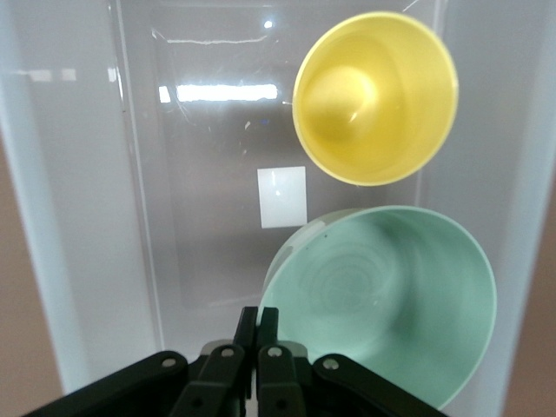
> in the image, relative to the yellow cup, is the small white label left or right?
Left
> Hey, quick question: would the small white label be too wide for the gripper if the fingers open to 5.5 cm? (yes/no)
No
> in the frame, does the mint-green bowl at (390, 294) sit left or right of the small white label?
Right
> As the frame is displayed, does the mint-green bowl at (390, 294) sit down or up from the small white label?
Down
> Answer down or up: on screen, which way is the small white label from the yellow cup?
Down
